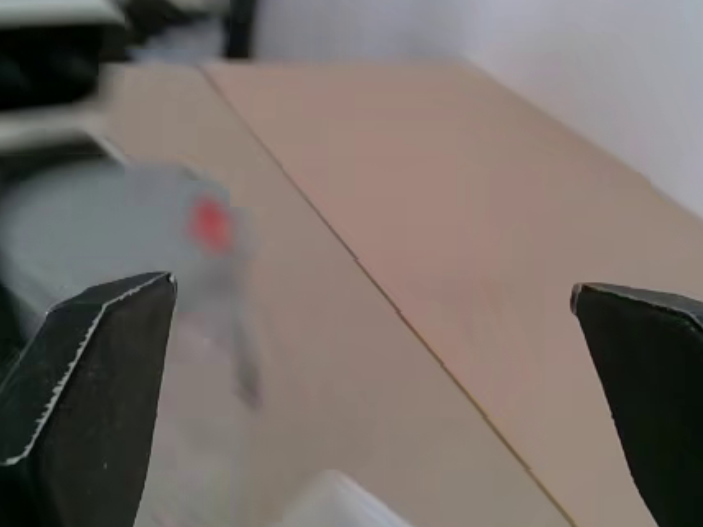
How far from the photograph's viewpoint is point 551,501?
34.9 centimetres

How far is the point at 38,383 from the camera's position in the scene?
6.4 cm

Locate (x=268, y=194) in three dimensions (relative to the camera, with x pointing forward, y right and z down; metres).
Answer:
(0.522, -0.067, -0.056)

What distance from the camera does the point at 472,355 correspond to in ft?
1.40

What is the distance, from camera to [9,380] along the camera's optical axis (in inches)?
2.55

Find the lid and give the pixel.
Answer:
[112,224]

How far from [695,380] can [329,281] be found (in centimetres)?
38.1

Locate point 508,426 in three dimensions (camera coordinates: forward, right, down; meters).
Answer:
(0.385, 0.091, 0.094)

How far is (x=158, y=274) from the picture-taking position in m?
0.10

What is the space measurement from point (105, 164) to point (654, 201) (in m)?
0.65

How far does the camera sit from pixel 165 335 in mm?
98

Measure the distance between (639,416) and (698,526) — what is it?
0.049 ft

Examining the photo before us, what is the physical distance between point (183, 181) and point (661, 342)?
0.10 m

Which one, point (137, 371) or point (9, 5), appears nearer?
point (137, 371)

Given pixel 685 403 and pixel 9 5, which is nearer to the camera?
pixel 685 403

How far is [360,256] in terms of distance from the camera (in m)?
0.48

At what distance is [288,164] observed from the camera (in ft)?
1.85

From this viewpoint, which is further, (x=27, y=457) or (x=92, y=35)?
(x=92, y=35)
